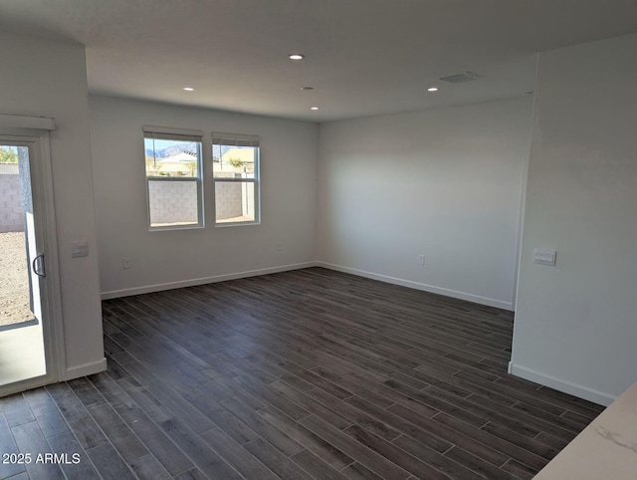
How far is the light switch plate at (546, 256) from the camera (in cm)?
325.4
